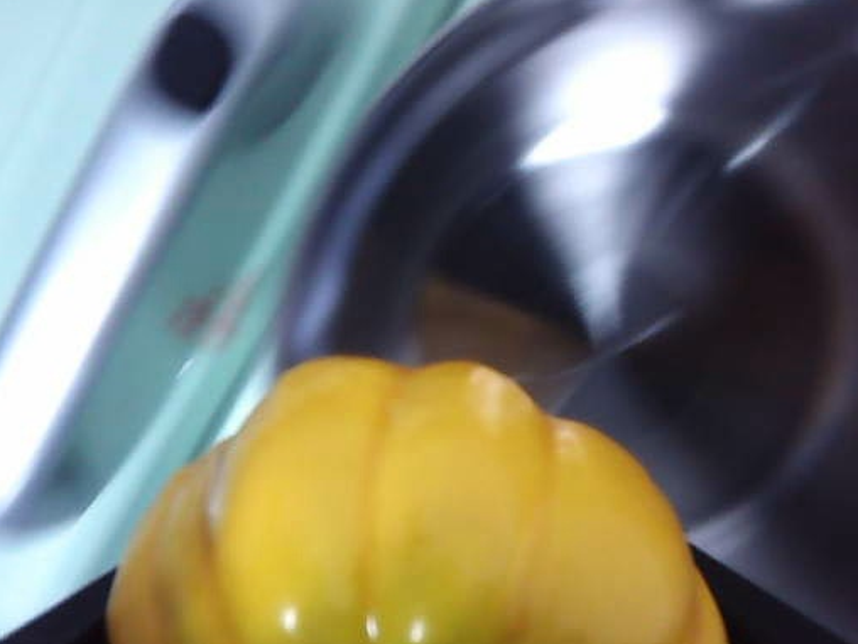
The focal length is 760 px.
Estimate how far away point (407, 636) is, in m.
0.074
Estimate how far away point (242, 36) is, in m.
0.150
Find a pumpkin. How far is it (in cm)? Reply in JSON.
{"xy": [416, 587], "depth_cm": 7.4}
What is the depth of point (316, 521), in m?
0.077
